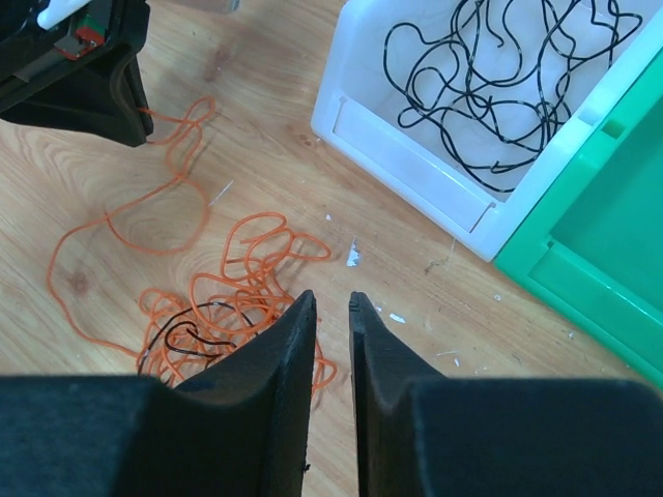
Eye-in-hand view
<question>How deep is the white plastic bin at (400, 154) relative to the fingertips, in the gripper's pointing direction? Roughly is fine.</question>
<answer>About 0.09 m</answer>
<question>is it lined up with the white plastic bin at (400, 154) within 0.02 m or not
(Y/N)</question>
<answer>N</answer>
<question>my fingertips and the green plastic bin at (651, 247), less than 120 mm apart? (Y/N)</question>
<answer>N</answer>
